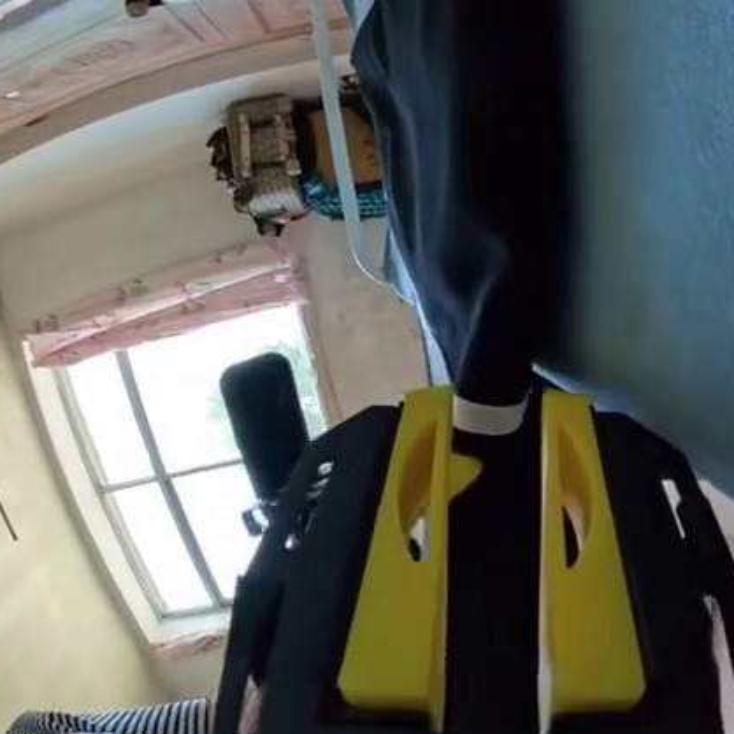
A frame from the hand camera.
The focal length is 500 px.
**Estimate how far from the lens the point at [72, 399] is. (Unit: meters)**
4.07

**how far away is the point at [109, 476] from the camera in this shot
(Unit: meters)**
4.32

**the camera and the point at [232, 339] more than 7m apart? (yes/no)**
no

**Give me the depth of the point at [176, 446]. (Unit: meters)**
4.19

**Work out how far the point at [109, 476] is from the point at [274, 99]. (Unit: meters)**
3.53

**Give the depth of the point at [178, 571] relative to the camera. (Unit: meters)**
4.58

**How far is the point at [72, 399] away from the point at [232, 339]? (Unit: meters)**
1.63

